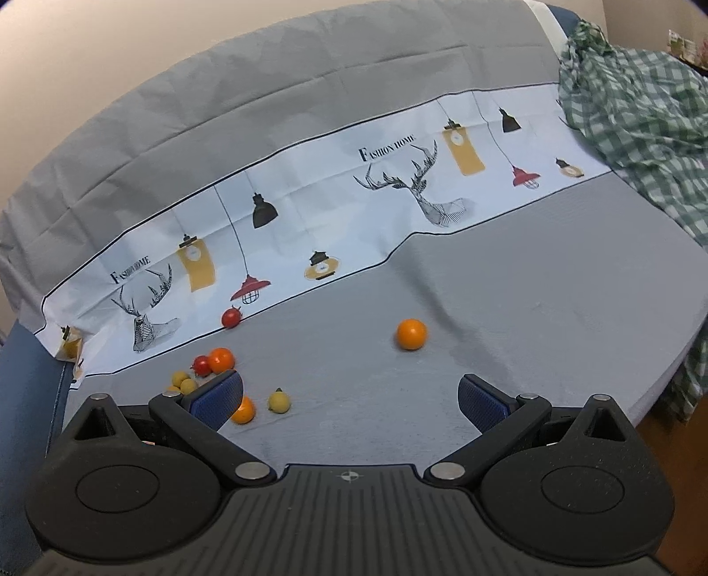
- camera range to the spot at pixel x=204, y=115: 0.532 metres.
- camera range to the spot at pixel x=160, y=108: 0.495 metres.
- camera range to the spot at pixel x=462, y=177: 0.614 metres.
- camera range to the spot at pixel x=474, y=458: 0.061 metres.
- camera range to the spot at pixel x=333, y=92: 0.585 metres.
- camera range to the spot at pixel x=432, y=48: 0.588 metres.
